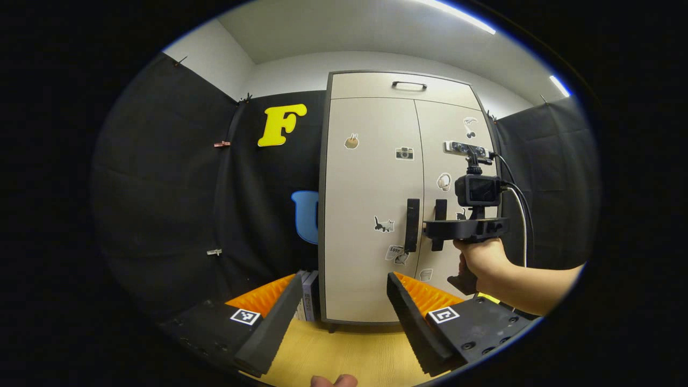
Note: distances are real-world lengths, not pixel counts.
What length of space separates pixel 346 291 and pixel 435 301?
443 mm

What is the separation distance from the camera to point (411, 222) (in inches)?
14.94

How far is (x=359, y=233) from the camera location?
0.433 meters

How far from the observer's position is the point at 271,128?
878 mm

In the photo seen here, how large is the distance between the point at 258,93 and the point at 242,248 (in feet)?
4.373

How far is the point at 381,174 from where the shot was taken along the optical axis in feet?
1.392

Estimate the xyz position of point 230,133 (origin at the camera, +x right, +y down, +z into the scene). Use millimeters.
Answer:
(-694, -443, 833)

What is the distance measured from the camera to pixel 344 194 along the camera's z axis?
0.437m

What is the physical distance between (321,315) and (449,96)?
96.9cm

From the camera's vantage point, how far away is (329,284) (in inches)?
17.83

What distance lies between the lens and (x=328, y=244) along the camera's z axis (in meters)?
0.444

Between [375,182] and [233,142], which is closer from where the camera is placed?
[375,182]

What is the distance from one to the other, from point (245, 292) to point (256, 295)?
1.171 meters

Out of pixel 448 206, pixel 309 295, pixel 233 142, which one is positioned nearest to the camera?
pixel 448 206

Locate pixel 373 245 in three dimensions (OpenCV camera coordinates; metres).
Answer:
(0.080, 0.149, 0.429)

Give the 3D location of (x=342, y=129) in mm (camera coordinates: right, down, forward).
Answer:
(-1, -208, 444)

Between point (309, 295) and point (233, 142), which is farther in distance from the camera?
point (233, 142)

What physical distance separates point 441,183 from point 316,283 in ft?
2.067

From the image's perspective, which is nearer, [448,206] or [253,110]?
[448,206]

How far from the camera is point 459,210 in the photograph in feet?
1.270

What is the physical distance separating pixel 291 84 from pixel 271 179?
0.939 meters

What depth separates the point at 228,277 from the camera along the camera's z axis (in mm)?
790

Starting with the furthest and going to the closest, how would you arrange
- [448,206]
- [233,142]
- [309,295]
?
1. [233,142]
2. [309,295]
3. [448,206]
